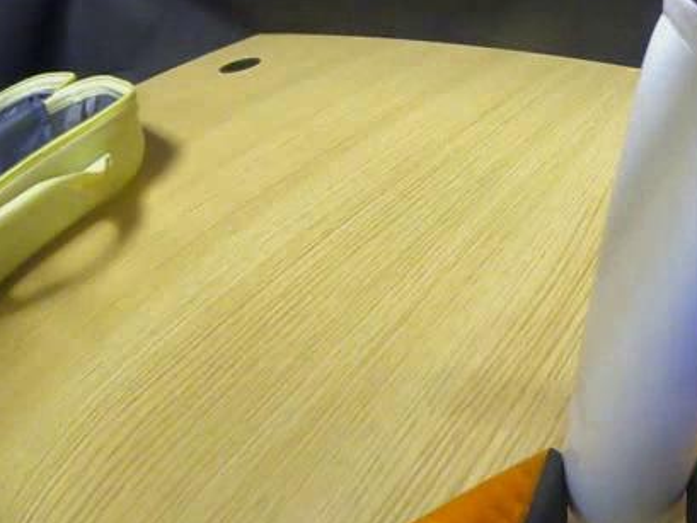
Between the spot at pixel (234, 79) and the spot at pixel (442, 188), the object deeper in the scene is the spot at pixel (234, 79).
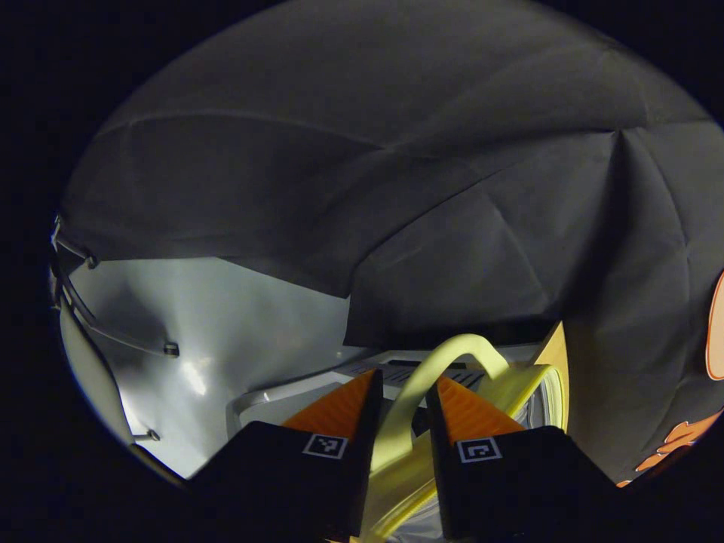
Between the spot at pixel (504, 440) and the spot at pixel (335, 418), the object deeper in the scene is the spot at pixel (335, 418).
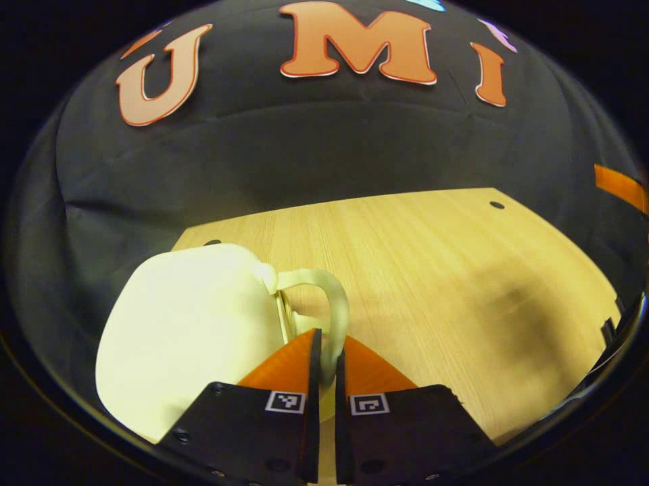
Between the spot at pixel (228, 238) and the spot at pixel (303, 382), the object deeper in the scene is the spot at pixel (228, 238).
